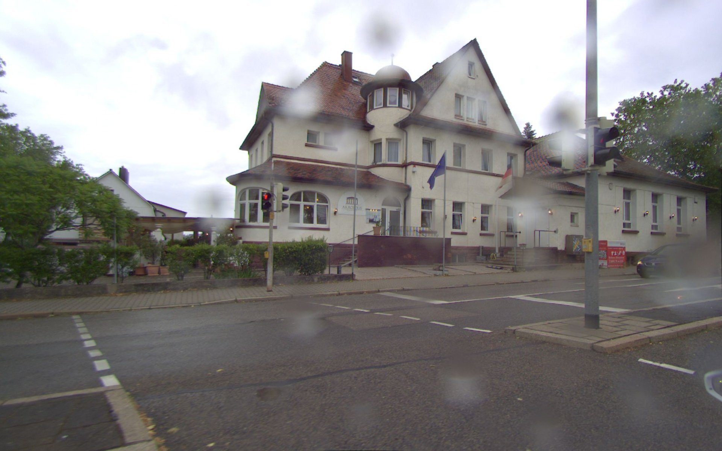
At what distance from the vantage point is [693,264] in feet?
50.7

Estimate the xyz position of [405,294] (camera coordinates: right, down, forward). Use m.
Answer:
(1.18, 1.78, 10.30)

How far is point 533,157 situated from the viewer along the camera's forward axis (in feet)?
91.3

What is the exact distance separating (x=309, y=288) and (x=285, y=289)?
748mm

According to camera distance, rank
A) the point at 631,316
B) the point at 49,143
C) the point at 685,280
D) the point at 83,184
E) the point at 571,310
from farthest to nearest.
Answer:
1. the point at 49,143
2. the point at 685,280
3. the point at 83,184
4. the point at 571,310
5. the point at 631,316

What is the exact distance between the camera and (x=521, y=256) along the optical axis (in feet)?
64.5

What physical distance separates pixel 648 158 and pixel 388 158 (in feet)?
78.5

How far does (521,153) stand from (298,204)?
15.6 m

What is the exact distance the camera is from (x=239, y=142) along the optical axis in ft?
90.5

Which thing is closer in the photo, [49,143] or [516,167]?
[516,167]

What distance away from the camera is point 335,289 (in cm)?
1157

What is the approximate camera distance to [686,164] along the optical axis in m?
30.2

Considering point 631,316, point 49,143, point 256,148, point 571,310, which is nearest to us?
point 631,316

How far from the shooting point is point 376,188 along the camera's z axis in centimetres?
2098

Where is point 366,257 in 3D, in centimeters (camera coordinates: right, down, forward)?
(13, 138, 1834)

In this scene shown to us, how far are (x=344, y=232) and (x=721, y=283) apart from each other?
15.0 m

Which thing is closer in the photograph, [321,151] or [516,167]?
[321,151]

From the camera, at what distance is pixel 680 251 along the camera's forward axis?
1574 cm

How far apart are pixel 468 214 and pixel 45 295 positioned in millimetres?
20296

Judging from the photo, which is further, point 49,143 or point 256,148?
point 49,143

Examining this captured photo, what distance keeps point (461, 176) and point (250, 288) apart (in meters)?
16.0

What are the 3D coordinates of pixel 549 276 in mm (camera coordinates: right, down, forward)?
(7970, 1973, 15864)

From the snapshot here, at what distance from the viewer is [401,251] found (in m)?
19.2
